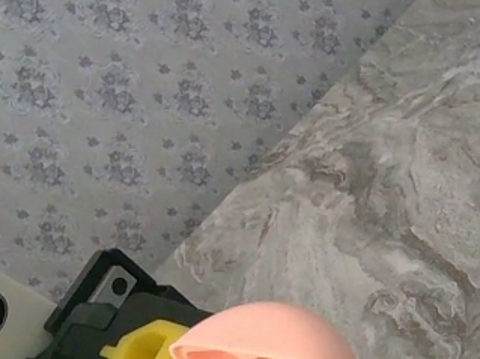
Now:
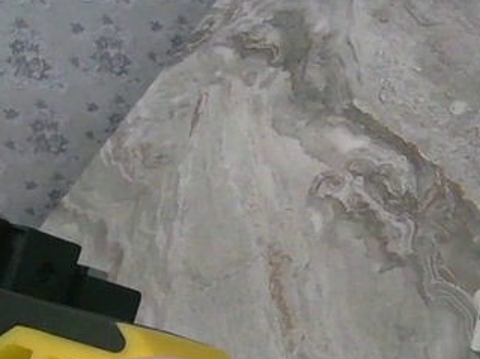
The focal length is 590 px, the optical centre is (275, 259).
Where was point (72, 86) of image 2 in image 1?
[157, 192]
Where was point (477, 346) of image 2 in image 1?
out of view
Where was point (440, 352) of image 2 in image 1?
out of view
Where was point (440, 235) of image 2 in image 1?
out of view
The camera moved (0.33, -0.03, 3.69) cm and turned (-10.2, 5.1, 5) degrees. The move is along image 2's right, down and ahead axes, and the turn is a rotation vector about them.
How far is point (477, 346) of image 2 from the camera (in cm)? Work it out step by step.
Same point in image 1: out of view, so can't triangulate
Estimated depth: about 29.1 cm
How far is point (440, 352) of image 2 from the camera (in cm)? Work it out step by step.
Same point in image 1: out of view, so can't triangulate
Estimated depth: about 30.8 cm
